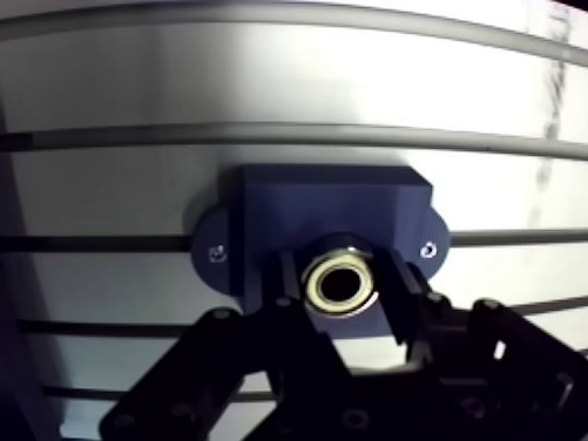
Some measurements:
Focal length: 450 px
How far does the camera sit from the blue housing seen at (323, 211)? Answer in centimetres.
17.4
Do you have the slotted table in sight? Write 1 for yes and 0 for no.
1
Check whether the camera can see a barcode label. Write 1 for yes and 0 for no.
0
How far does pixel (78, 307) lie from the point of view of this shot? Answer in centimetres.
20.4
